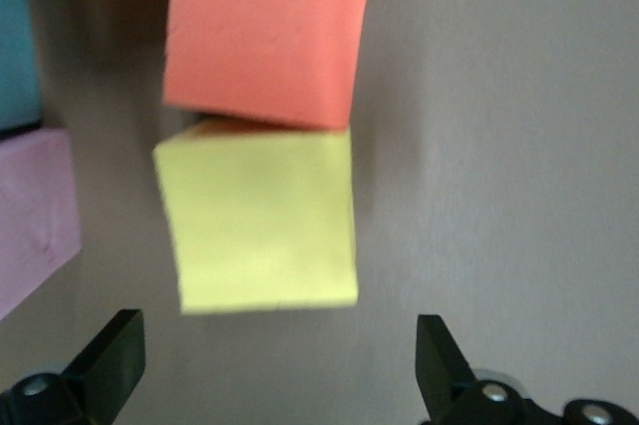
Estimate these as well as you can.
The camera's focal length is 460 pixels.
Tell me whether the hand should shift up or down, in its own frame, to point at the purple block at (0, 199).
You'd move up.

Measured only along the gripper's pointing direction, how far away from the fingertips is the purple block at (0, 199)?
0.3 inches more.

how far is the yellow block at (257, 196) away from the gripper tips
Close to 2.2 inches.

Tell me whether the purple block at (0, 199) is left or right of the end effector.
From what I can see, left.

